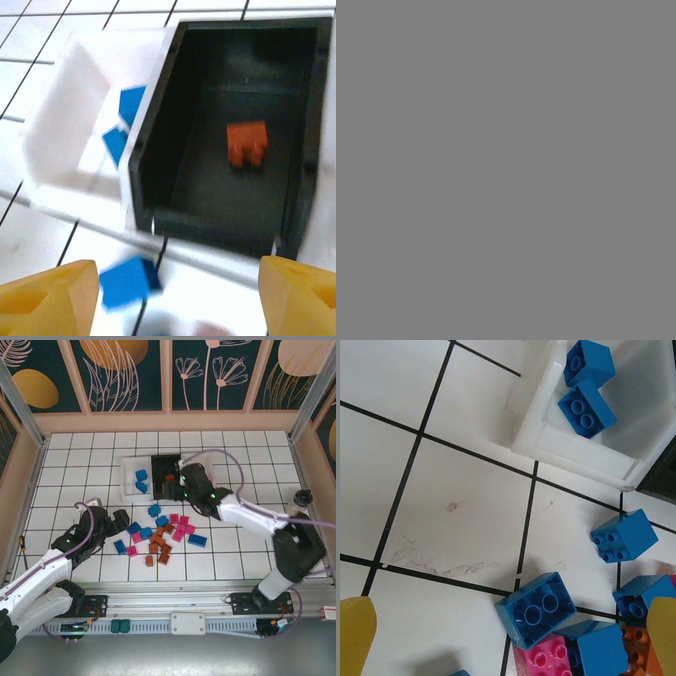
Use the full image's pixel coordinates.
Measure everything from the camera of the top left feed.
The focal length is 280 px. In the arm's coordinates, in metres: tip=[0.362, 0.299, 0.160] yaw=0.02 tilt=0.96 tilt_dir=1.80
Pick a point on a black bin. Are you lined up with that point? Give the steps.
Black bin: at (178, 140)
Spot straight below the gripper: (229, 294)
Gap right in the picture ≈ -0.028 m
Gap up in the picture ≈ 0.128 m
Picture right, in the arm's axes = (cos(yaw), sin(yaw)) = (cos(0.02), sin(0.02)) = (1.000, 0.020)
Picture up, in the arm's axes = (-sin(yaw), cos(yaw)) = (-0.020, 1.000)
Move = gap right × picture right + gap up × picture up = -0.028 × (1.000, 0.020) + 0.128 × (-0.020, 1.000) = (-0.031, 0.127) m
Target = tip + move = (0.362, 0.299) + (-0.031, 0.127) = (0.331, 0.426) m
Distance to move = √((-0.031)² + 0.127²) = 0.131 m
Lined up (within 0.02 m)? 0.131 ≥ 0.02, so no
